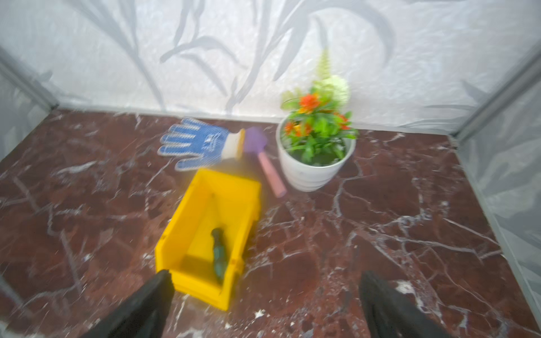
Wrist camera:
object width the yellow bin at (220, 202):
5.1 in
